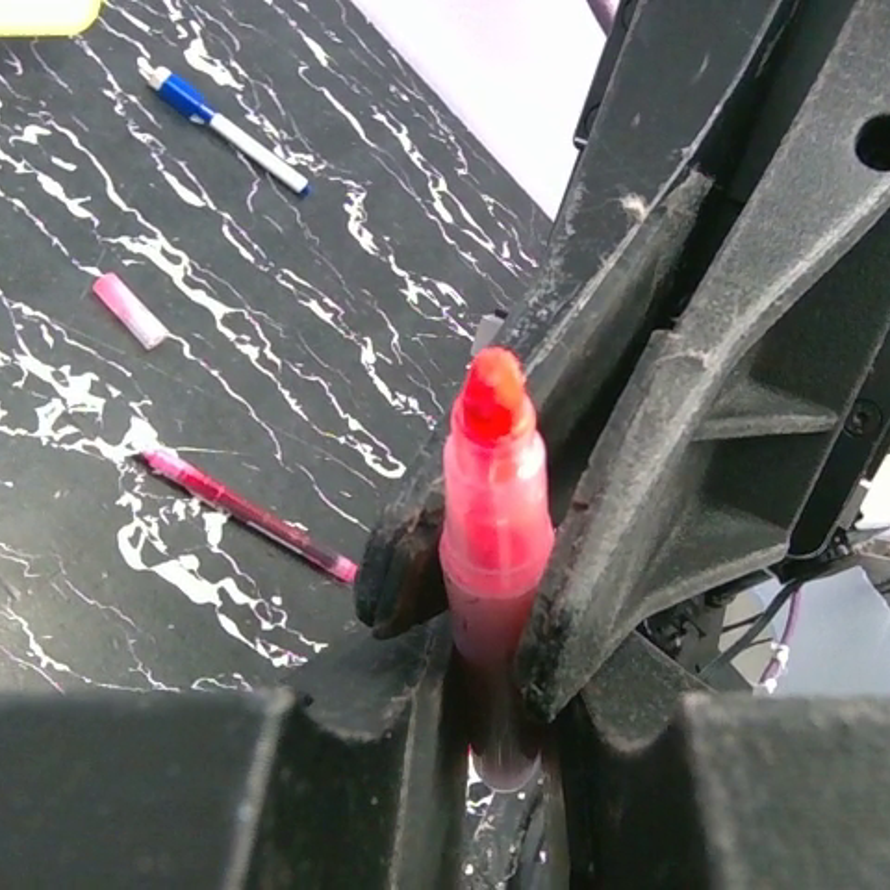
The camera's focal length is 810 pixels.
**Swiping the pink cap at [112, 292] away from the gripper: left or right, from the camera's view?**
left

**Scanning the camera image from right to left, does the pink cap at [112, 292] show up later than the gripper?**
yes

